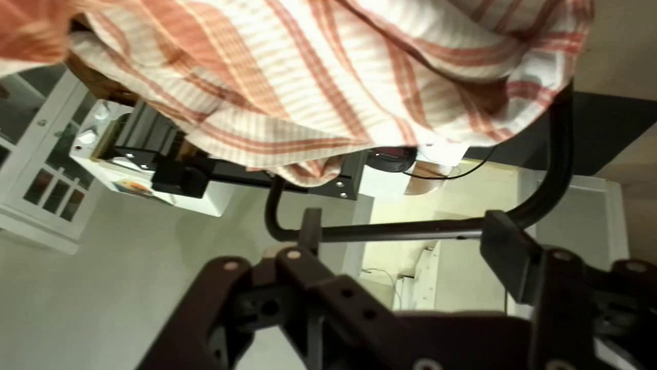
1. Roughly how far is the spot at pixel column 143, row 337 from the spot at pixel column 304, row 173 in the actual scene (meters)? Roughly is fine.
Approx. 2.15 m.
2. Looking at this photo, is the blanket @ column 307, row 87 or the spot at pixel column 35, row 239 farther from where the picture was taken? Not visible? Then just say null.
The spot at pixel column 35, row 239.
